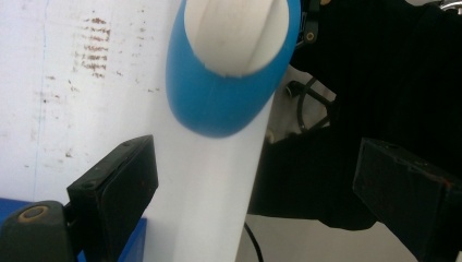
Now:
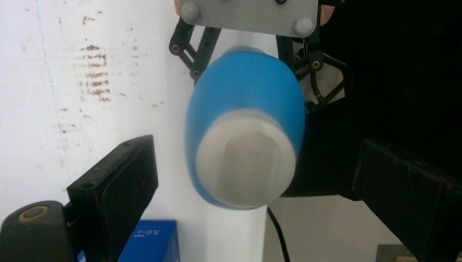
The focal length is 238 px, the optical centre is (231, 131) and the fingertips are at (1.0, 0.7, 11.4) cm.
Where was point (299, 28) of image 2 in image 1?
out of view
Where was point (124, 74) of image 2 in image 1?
[125, 53]
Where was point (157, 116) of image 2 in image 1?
[150, 102]
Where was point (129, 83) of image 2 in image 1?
[128, 63]
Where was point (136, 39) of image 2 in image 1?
[145, 22]
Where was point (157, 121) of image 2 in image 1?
[149, 108]
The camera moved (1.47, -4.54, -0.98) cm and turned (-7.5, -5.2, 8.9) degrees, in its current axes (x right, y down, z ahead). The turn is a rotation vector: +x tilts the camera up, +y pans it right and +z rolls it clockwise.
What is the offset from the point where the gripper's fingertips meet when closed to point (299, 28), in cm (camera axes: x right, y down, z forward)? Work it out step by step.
Match in image 1: out of view, so can't triangulate
Depth ~ 14.3 cm
Right of the camera = (x - centre x) * depth / focal length = (299 - 231) * 14.3 / 238 = 4.1 cm
Down from the camera = (y - centre y) * depth / focal length = (28 - 131) * 14.3 / 238 = -6.2 cm
From the fingertips = (right, down, depth) - fingertips = (4.1, -6.2, 14.3) - (1.0, 0.7, 11.4) = (3.1, -6.9, 2.9) cm
Between the fingers? no
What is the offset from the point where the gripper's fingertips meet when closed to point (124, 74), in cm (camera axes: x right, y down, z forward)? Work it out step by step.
Match in image 1: (125, 53)
Lens distortion: small
Without the rotation = (125, 53) rotated by (7.5, 5.2, -8.9) degrees = (132, 37)
Shift in y = 37 - 74 = -37 px
Pixels from centre = 37 - 131 = -94 px
Depth = (focal length * move down - pixels from centre * move ahead) / shift = (238 * (-4.54) - (-94) * (-0.98)) / (-37) = (-1080.52 - 92.12) / (-37) = -1172.64 / (-37) = 31.7 cm
Right of the camera = (x - centre x) * depth / focal length = (124 - 231) * 31.7 / 238 = -14.3 cm
Down from the camera = (y - centre y) * depth / focal length = (74 - 131) * 31.7 / 238 = -7.6 cm
From the fingertips = (right, down, depth) - fingertips = (-14.3, -7.6, 31.7) - (1.0, 0.7, 11.4) = (-15.3, -8.3, 20.3) cm
Between the fingers? no
